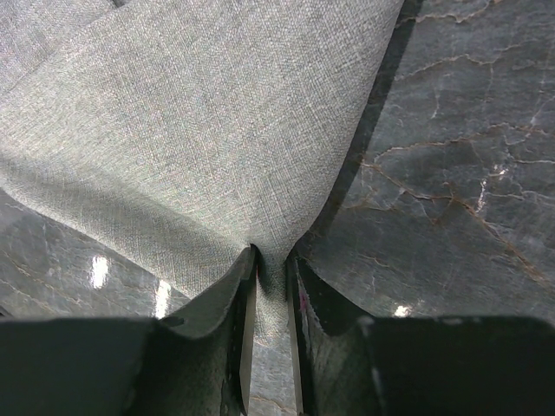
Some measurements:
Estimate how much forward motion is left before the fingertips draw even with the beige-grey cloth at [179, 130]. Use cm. 4.6 cm.
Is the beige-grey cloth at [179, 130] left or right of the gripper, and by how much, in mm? Left by 41 mm.
